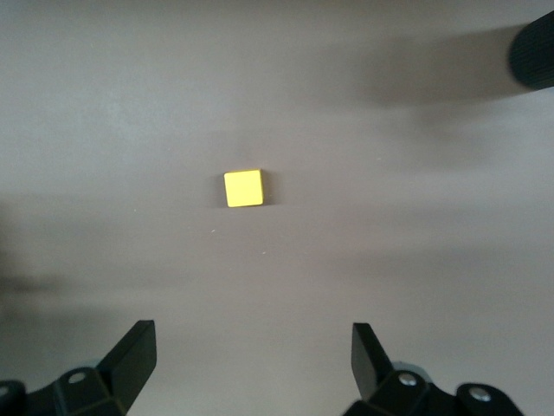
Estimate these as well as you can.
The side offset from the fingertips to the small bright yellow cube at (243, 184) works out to 1.5 in to the left.
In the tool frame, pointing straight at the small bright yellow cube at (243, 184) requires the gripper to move up.
